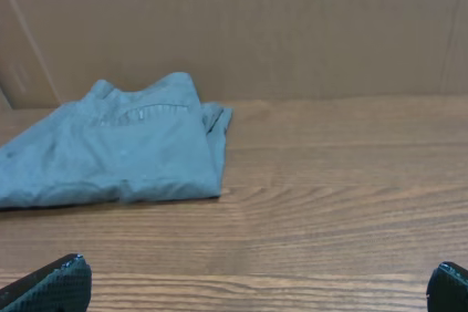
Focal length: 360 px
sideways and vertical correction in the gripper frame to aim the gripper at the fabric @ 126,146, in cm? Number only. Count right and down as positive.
(-16.6, 11.8)
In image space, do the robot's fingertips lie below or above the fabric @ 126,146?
below
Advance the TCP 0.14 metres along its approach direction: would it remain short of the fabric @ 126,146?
yes
